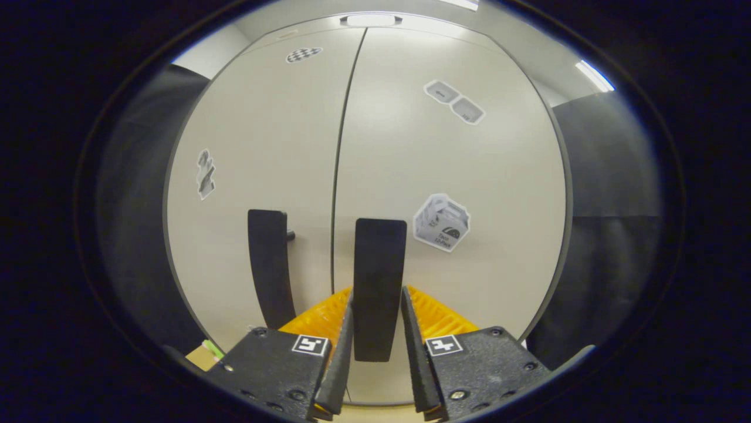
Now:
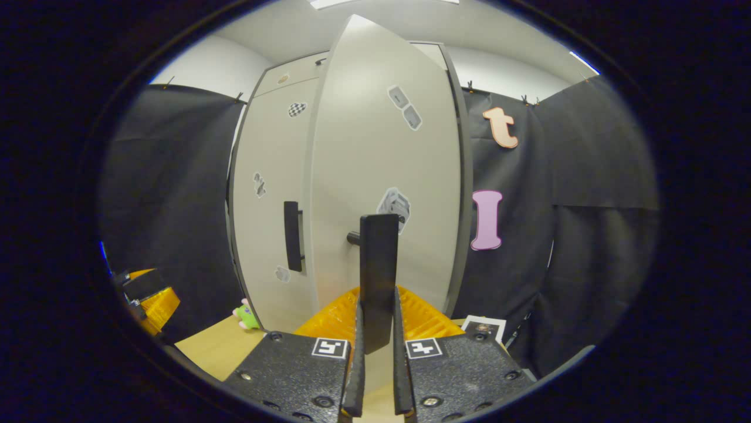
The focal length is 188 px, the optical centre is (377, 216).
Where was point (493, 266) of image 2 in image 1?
hidden
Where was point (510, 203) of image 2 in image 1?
hidden
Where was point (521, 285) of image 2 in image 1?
hidden
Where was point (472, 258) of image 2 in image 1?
hidden
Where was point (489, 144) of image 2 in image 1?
hidden
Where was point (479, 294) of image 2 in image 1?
hidden
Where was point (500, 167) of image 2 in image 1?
hidden
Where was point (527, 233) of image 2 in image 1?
hidden
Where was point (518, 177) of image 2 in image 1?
hidden
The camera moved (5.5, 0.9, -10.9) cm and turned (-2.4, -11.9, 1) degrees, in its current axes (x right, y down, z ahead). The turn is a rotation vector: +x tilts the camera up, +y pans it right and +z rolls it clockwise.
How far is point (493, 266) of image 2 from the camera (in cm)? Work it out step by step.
Match in image 1: hidden, so can't triangulate
Depth ≈ 83.0 cm
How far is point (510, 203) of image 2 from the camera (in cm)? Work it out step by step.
Match in image 1: hidden, so can't triangulate
Depth ≈ 80.2 cm
